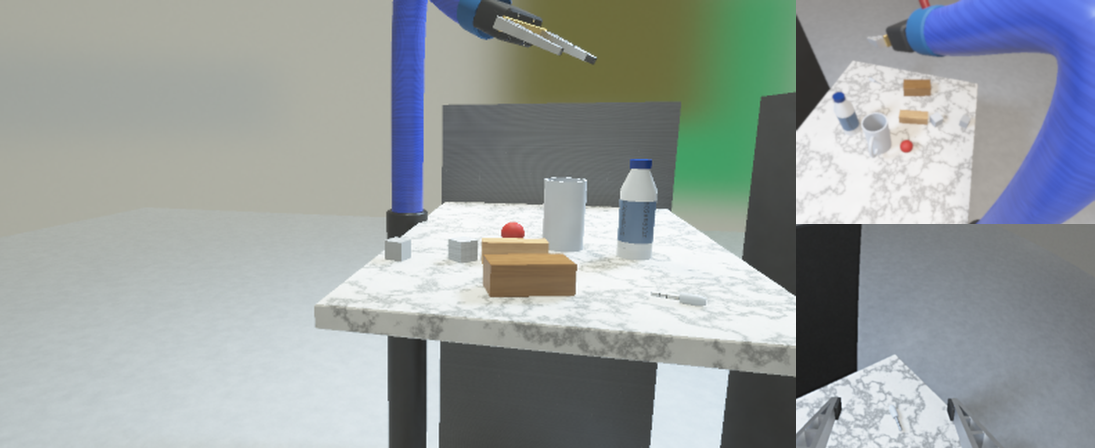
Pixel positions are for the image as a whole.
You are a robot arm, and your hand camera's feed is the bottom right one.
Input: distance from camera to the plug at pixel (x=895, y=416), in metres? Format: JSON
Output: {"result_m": 0.5}
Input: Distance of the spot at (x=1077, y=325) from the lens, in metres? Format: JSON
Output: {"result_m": 2.5}
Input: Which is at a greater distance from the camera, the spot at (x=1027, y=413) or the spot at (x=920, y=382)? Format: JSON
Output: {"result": "spot at (x=1027, y=413)"}
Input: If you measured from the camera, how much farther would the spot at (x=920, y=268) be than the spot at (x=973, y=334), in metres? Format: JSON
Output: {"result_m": 0.7}
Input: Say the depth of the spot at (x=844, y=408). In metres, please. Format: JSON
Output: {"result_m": 0.5}
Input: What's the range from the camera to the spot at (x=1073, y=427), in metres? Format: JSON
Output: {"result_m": 1.5}
